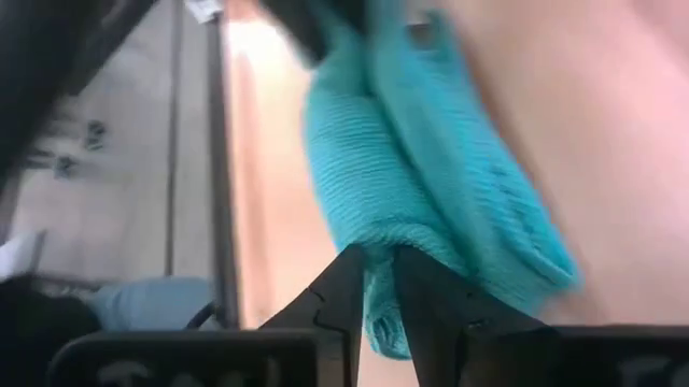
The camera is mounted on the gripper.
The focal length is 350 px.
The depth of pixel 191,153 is 1.5 m.
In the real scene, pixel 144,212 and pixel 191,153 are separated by 0.3 m, point to point.
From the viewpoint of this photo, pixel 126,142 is 1.7 m away.
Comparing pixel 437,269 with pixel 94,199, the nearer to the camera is pixel 437,269.
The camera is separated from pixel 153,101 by 1.7 m.
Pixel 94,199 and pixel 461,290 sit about 2.0 m from each other.
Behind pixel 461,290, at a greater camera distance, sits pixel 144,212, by 1.4 m.
